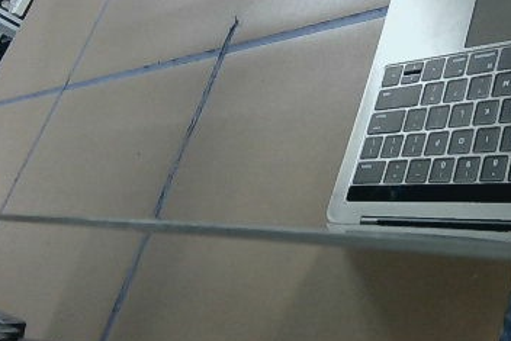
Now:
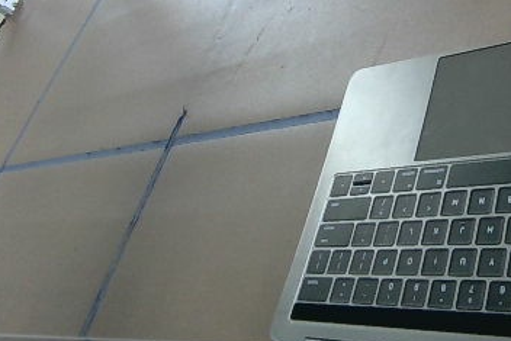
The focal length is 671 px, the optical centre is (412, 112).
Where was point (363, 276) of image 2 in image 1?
[416, 157]
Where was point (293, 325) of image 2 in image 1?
[350, 206]
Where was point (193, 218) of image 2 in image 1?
[249, 118]
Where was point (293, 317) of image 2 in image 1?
[349, 198]
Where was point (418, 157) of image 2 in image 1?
[468, 43]
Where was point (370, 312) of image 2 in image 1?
[423, 189]
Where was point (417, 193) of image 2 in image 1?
[468, 77]
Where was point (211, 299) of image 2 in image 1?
[269, 190]
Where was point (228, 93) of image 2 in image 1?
[278, 0]
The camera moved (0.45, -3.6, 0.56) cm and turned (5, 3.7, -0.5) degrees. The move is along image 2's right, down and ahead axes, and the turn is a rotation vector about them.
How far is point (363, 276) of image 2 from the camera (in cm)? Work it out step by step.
In image 1: (416, 157)
Lens distortion: small
Corrected for the turn = (416, 157) rotated by (-5, -3.7, 0.5) degrees = (372, 216)
Parallax in y = 216 − 276 = -60 px
Pixels from centre = 216 − 112 = 104 px
Depth = (focal length × move down − pixels from centre × move ahead) ÷ parallax = (671 × (-3.6) − 104 × 0.56) ÷ (-60) = (-2415.6 − 58.24) ÷ (-60) = -2473.84 ÷ (-60) = 41.2 cm
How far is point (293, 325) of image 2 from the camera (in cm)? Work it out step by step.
In image 1: (350, 206)
Lens distortion: small
Corrected for the turn = (350, 206) rotated by (-5, -3.7, 0.5) degrees = (303, 267)
Parallax in y = 267 − 325 = -58 px
Pixels from centre = 267 − 112 = 155 px
Depth = (focal length × move down − pixels from centre × move ahead) ÷ parallax = (671 × (-3.6) − 155 × 0.56) ÷ (-58) = (-2415.6 − 86.8) ÷ (-58) = -2502.4 ÷ (-58) = 43.1 cm
